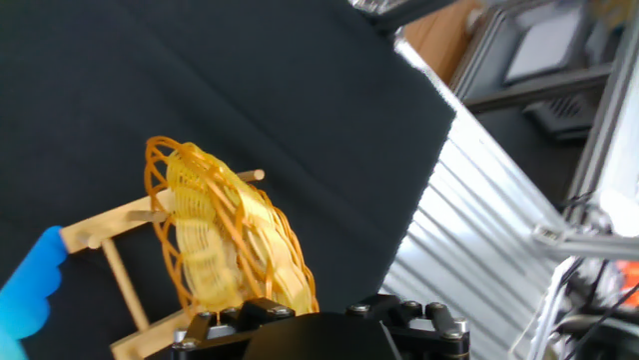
Q1. Depth-wise, which is further back, point (483, 29) or point (289, 195)?
A1. Point (483, 29)

Q2. What is the true 3D distance from point (558, 72) to point (483, 29)?
A2. 0.50 m

Q3. Which is nearer in depth, point (602, 37) or point (529, 239)?
A3. Point (529, 239)

